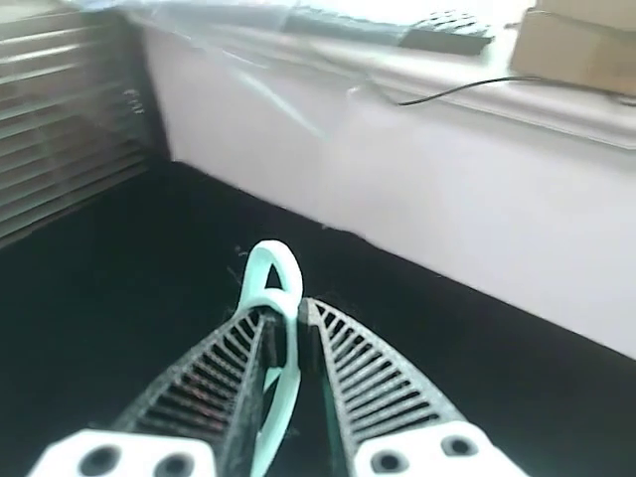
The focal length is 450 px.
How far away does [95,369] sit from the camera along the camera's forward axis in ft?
1.644

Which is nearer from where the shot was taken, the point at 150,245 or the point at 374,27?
the point at 374,27

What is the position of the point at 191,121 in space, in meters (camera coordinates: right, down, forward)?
(-0.203, -0.180, 0.733)

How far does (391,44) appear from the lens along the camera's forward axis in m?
0.474

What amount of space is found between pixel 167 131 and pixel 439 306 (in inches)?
21.23

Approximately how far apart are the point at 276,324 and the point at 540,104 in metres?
0.363

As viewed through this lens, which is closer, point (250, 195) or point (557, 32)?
point (557, 32)

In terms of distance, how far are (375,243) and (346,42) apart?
10.87 inches

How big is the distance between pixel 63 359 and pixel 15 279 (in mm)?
175

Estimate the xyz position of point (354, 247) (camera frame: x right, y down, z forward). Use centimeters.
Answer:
(5.6, 2.3, 65.7)

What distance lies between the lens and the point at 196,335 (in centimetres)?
54.0

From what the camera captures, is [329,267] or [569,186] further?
[329,267]

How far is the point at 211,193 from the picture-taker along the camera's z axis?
76.9 centimetres

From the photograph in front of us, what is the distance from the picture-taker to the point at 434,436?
78mm

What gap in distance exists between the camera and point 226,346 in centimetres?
11.5

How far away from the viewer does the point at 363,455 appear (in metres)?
0.075

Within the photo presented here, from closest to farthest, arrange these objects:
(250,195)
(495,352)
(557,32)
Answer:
1. (557,32)
2. (495,352)
3. (250,195)

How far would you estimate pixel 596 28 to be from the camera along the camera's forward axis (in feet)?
1.150

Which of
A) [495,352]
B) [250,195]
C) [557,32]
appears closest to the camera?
[557,32]

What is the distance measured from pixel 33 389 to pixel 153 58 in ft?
1.599

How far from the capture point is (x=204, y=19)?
54.1cm

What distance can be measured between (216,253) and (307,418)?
286 mm

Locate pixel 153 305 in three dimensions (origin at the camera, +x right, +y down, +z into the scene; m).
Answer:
(-0.208, 0.094, 0.578)
